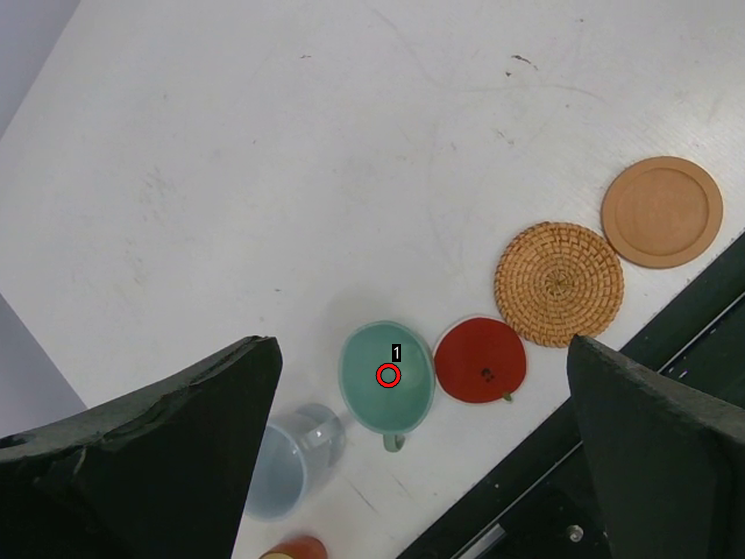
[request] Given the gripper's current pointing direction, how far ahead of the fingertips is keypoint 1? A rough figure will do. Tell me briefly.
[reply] About 0.16 m along the axis.
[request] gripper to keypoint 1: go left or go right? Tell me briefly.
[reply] For keypoint 1, it's left.
